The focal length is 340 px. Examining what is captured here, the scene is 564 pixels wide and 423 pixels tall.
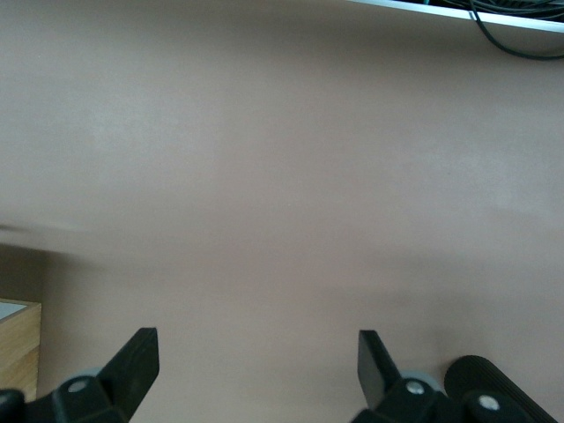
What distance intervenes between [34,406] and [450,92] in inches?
24.21

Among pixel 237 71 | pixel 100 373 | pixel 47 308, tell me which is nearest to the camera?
pixel 100 373

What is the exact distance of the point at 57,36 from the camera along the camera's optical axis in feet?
1.748

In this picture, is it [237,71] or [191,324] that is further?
[191,324]

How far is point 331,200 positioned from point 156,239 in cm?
29.8

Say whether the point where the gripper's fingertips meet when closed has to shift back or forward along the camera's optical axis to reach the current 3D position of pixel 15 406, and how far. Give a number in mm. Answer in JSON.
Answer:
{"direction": "back", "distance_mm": 67}

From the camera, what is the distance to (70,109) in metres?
0.544

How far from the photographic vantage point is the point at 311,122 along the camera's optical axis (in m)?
0.549

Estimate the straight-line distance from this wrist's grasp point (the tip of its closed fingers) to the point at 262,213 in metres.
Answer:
0.404

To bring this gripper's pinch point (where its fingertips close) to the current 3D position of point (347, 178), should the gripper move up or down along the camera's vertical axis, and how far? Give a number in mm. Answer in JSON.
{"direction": "up", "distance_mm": 116}

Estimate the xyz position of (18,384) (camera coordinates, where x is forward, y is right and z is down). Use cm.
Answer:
(54.0, -42.3, 27.4)

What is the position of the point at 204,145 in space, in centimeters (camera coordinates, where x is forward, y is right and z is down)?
(55.1, -12.8, -10.8)

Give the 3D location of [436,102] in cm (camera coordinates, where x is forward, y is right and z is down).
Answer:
(54.7, 24.6, -17.8)

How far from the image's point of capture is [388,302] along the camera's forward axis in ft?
1.900

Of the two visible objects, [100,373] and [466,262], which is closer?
[100,373]

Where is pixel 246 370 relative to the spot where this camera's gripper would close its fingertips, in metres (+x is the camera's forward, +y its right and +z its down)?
(0.425, -0.055, 0.214)

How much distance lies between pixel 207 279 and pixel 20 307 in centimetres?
30.8

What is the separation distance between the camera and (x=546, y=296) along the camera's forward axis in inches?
22.83

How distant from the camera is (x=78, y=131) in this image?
547mm

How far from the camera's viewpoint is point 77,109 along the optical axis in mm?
544

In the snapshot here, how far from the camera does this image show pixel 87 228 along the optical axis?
22.18 inches

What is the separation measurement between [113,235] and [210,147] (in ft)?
0.719

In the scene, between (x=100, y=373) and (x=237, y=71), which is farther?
(x=237, y=71)

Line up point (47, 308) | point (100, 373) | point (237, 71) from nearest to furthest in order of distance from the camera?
1. point (100, 373)
2. point (237, 71)
3. point (47, 308)

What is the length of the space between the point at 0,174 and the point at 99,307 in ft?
0.892

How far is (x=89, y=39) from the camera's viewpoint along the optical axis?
533 mm

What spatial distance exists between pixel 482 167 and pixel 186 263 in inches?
20.30
